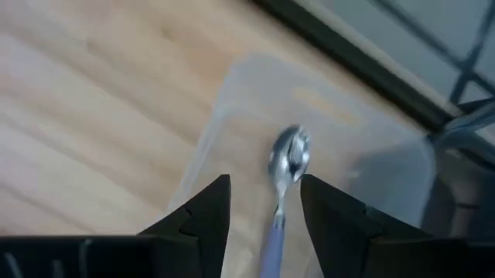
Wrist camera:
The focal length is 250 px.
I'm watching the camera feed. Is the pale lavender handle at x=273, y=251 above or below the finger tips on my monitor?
below
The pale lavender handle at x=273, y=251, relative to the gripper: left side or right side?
right
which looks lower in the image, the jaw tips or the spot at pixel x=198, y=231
the spot at pixel x=198, y=231
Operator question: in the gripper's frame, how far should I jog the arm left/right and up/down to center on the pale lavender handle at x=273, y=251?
right by 12 millimeters, down by 104 millimeters
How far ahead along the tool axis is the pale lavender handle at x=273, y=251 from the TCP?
67 millimeters
